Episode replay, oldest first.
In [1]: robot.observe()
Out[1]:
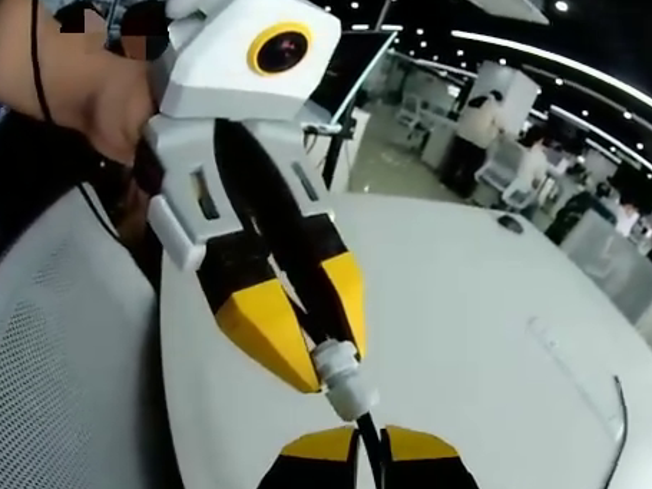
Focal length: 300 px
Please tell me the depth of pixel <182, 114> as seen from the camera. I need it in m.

That's 0.11m.

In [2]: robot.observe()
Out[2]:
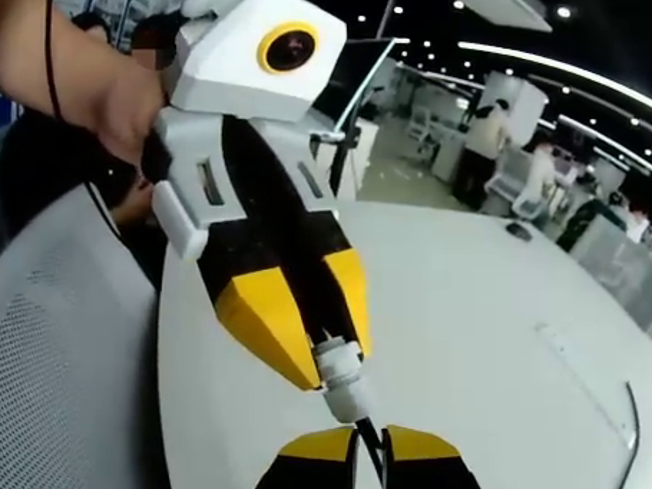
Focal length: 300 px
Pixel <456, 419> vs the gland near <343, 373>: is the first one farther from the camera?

yes

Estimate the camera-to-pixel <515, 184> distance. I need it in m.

Roughly 2.44m from the viewpoint.

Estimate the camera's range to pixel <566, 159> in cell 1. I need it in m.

Somewhere near 2.59m.

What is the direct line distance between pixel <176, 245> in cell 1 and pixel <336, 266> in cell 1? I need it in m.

Approximately 0.07m.

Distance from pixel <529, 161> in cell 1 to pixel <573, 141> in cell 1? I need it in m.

~0.93m

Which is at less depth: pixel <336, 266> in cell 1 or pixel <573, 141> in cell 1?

It looks like pixel <336, 266> in cell 1 is nearer.

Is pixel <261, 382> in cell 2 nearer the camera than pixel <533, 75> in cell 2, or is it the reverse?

The nearer one is pixel <261, 382> in cell 2.

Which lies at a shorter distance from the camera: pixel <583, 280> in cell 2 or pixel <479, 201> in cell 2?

Pixel <583, 280> in cell 2 is the nearer one.

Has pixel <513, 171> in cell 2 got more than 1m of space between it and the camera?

yes

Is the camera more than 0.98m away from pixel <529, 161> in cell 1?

yes

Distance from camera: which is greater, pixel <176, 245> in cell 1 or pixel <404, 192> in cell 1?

That's pixel <404, 192> in cell 1.

